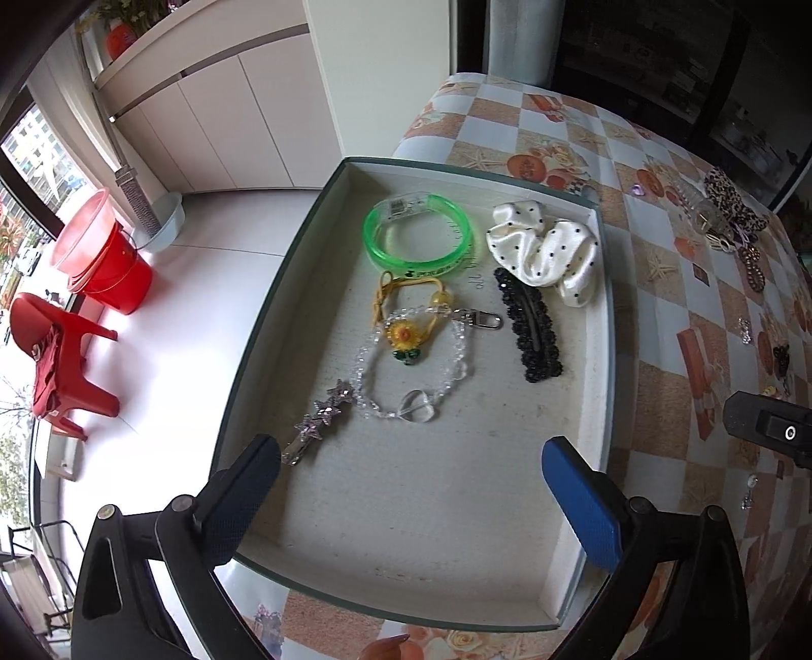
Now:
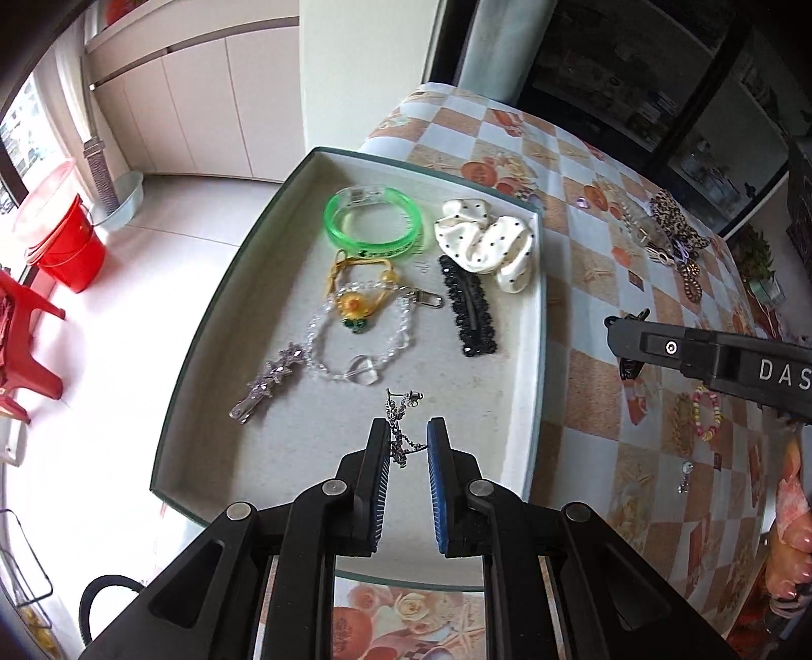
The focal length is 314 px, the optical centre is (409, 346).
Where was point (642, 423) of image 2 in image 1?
[710, 437]
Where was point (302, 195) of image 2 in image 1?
[337, 212]
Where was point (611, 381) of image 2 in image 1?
[680, 394]
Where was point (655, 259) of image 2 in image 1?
[717, 247]
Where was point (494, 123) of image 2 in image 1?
[533, 109]
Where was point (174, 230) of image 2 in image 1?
[221, 246]
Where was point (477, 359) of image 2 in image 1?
[542, 384]
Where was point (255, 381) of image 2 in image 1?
[303, 423]
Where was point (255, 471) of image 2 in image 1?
[308, 513]
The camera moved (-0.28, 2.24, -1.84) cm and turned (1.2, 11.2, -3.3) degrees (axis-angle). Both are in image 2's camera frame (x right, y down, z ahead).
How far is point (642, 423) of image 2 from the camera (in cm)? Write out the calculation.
Same point in image 1: (710, 437)
Lens distortion: too large to triangulate
Estimated depth ≈ 21.9 cm
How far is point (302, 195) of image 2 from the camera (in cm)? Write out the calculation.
Same point in image 1: (337, 212)
Lens distortion: too large to triangulate
Estimated depth ≈ 23.6 cm
